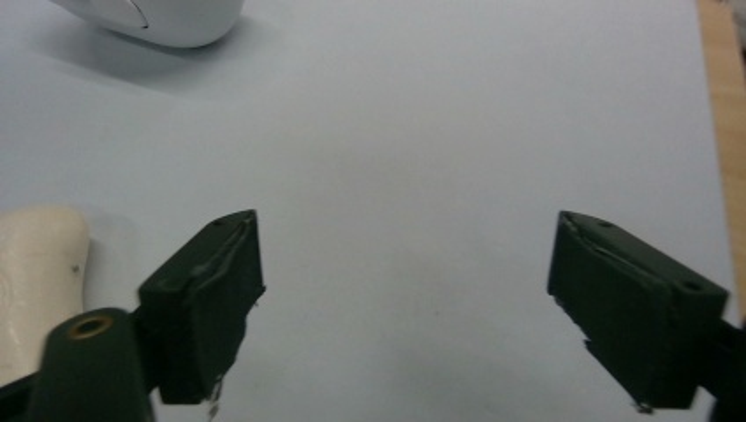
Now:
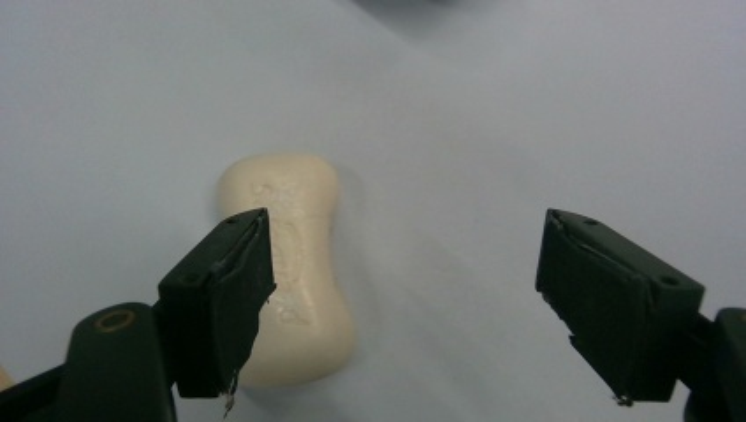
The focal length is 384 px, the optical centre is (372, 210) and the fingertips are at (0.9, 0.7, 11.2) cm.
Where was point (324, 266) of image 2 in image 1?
[48, 302]
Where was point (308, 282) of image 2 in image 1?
[17, 321]
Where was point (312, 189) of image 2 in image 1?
[31, 231]
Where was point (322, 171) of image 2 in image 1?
[54, 213]
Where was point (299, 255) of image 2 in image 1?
[7, 296]
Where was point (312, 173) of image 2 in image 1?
[34, 217]
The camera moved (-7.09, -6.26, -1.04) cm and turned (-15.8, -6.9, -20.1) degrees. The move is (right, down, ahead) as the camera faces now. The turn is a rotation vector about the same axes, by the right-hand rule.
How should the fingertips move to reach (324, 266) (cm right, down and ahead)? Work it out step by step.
Same point in image 1: (48, 302)
Lens distortion: small
Without the rotation = (48, 302) rotated by (15.8, 6.9, 20.1) degrees = (124, 93)
Disparity in x = 124 - 324 = -200 px
Pixels from centre = 124 - 372 = -248 px
Depth = (focal length · move right - pixels from centre · move ahead) / disparity = (384 · (-7.09) - (-248) · (-1.04)) / (-200) = (-2722.56 - 257.92) / (-200) = -2980.48 / (-200) = 14.9 cm
Right of the camera = (x - centre x) · depth / focal length = (324 - 372) · 14.9 / 384 = -1.9 cm
Down from the camera = (y - centre y) · depth / focal length = (266 - 210) · 14.9 / 384 = 2.2 cm
Offset = (right, down, depth) - fingertips = (-1.9, 2.2, 14.9) - (0.9, 0.7, 11.2) = (-2.8, 1.5, 3.7) cm
Between the fingers? no
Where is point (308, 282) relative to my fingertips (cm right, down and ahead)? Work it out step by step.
Same point in image 1: (17, 321)
Lens distortion: small
Without the rotation = (17, 321) rotated by (15.8, 6.9, 20.1) degrees = (96, 101)
Disparity in x = 96 - 308 = -212 px
Pixels from centre = 96 - 372 = -276 px
Depth = (focal length · move right - pixels from centre · move ahead) / disparity = (384 · (-7.09) - (-276) · (-1.04)) / (-212) = (-2722.56 - 287.04) / (-212) = -3009.6 / (-212) = 14.2 cm
Right of the camera = (x - centre x) · depth / focal length = (308 - 372) · 14.2 / 384 = -2.4 cm
Down from the camera = (y - centre y) · depth / focal length = (282 - 210) · 14.2 / 384 = 2.7 cm
Offset = (right, down, depth) - fingertips = (-2.4, 2.7, 14.2) - (0.9, 0.7, 11.2) = (-3.3, 2.0, 3.0) cm
Between the fingers? no
